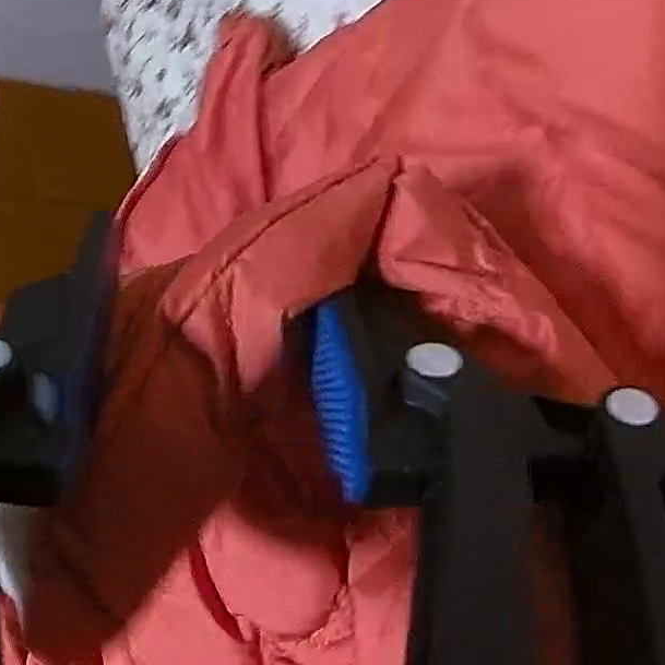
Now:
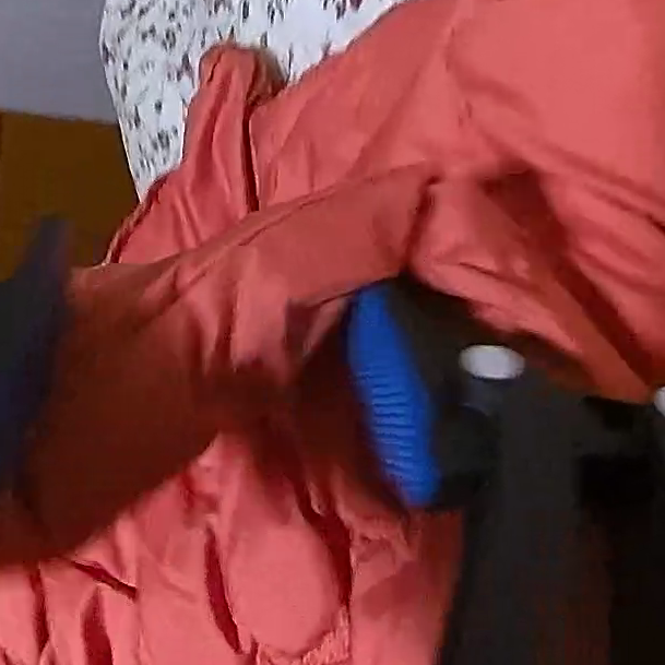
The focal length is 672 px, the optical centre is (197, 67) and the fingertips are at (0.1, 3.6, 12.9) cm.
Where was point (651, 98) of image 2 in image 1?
[658, 68]
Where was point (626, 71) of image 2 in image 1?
[635, 41]
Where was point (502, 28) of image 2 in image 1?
[518, 0]
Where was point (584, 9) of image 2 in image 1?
out of view
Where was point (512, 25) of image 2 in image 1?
out of view
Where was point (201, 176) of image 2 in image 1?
[214, 141]
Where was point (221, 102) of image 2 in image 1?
[235, 69]
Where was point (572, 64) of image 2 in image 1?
[591, 30]
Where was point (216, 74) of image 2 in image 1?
[231, 42]
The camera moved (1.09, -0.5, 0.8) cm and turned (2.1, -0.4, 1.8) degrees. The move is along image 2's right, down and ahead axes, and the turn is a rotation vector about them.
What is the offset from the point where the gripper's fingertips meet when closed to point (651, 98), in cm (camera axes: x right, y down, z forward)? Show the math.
In image 1: (658, 68)
Lens distortion: too large to triangulate
Estimated depth ≈ 11.2 cm
Right of the camera ≈ 9.1 cm
Down from the camera ≈ 0.6 cm
Offset = (right, down, depth) - fingertips = (9.1, 0.6, 11.2) - (0.1, 3.6, 12.9) = (9.0, -3.0, -1.7) cm
Between the fingers? no
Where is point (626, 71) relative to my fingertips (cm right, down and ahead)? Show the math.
In image 1: (635, 41)
Lens distortion: too large to triangulate
Estimated depth ≈ 11.8 cm
Right of the camera ≈ 8.8 cm
Down from the camera ≈ 0.1 cm
Offset = (right, down, depth) - fingertips = (8.8, 0.1, 11.8) - (0.1, 3.6, 12.9) = (8.7, -3.5, -1.1) cm
Between the fingers? no
